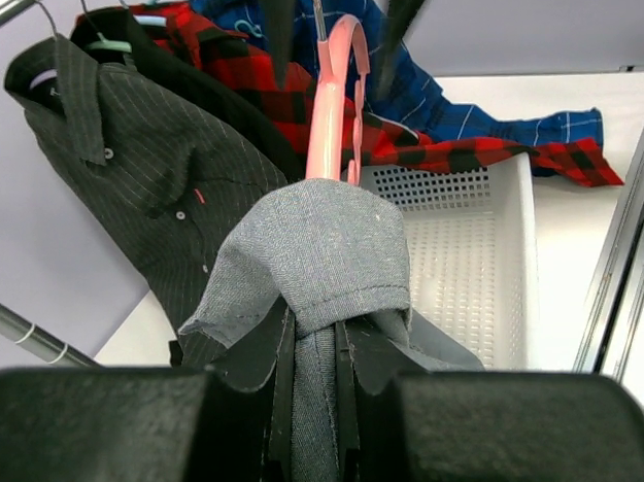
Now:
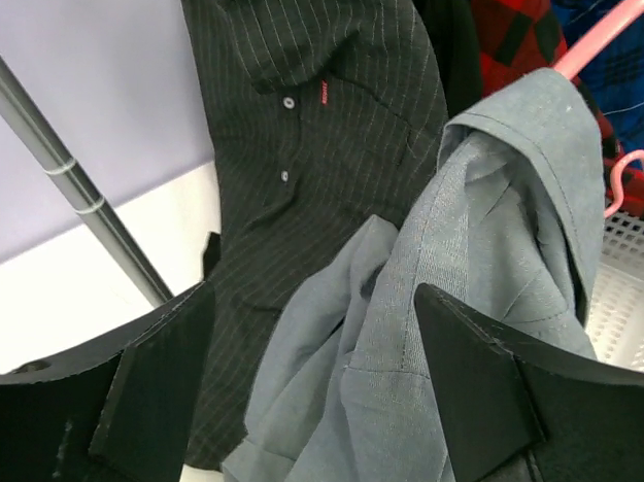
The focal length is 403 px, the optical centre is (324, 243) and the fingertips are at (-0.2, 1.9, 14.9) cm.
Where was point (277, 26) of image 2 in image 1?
[143, 169]
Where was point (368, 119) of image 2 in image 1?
[234, 197]
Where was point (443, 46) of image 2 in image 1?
[252, 131]
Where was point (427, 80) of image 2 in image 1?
[251, 155]
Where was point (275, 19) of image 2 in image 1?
[139, 166]
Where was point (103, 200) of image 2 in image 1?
[67, 345]
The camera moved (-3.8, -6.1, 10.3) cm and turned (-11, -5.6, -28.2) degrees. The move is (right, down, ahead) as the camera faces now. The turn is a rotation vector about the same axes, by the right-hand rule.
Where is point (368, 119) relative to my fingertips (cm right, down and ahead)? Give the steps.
In image 1: (234, 197)
Lens distortion: small
With the camera's turn undone = (234, 197) rotated by (11, 5.6, 28.2) degrees = (322, 91)
Shift in x = 322 − 368 = -46 px
Pixels from centre = 322 − 324 = -2 px
Depth = (focal length × move right − pixels from centre × move ahead) ÷ shift = (403 × (-3.8) − (-2) × 10.3) ÷ (-46) = (-1531.4 − (-20.6)) ÷ (-46) = -1510.8 ÷ (-46) = 32.8 cm
Right of the camera = (x − centre x) × depth ÷ focal length = (368 − 324) × 32.8 ÷ 403 = 3.6 cm
Down from the camera = (y − centre y) × depth ÷ focal length = (119 − 243) × 32.8 ÷ 403 = -10.1 cm
From the fingertips = (right, down, depth) − fingertips = (3.6, -10.1, 32.8) − (-0.2, 1.9, 14.9) = (3.8, -12.0, 17.9) cm
If I closed now, would that point be between the fingertips? no
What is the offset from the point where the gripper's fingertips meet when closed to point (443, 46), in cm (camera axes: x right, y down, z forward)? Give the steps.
In image 1: (252, 131)
Lens distortion: small
With the camera's turn undone = (252, 131) rotated by (11, 5.6, 28.2) degrees = (372, 33)
Shift in x = 372 − 443 = -71 px
Pixels from centre = 372 − 324 = 48 px
Depth = (focal length × move right − pixels from centre × move ahead) ÷ shift = (403 × (-3.8) − 48 × 10.3) ÷ (-71) = (-1531.4 − 494.4) ÷ (-71) = -2025.8 ÷ (-71) = 28.5 cm
Right of the camera ≈ 8.5 cm
Down from the camera ≈ -14.1 cm
From the fingertips = (right, down, depth) − fingertips = (8.5, -14.1, 28.5) − (-0.2, 1.9, 14.9) = (8.7, -16.0, 13.6) cm
If I closed now, would that point be between the fingertips? no
